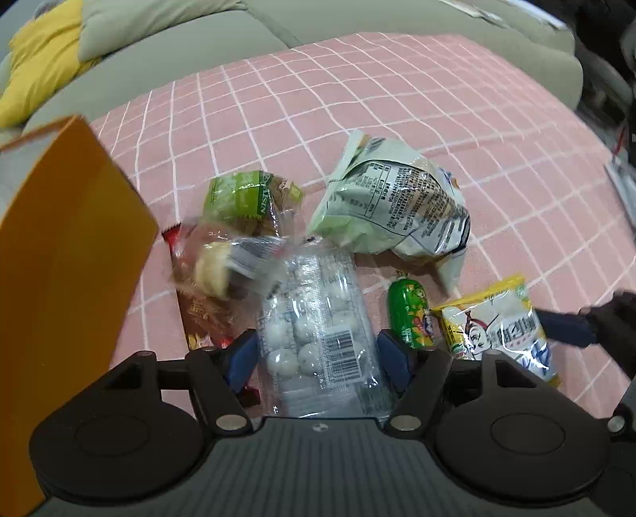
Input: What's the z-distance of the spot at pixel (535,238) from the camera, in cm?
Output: The spot at pixel (535,238) sits about 18.5 centimeters away.
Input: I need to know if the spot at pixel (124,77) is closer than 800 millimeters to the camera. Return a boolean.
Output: true
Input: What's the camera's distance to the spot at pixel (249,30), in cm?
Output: 42.9 centimeters from the camera.
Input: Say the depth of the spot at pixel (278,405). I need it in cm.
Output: 12.5 centimeters, roughly.
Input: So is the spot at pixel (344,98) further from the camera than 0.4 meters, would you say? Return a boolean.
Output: false
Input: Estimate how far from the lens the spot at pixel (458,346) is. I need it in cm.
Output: Maybe 14.2 centimeters.
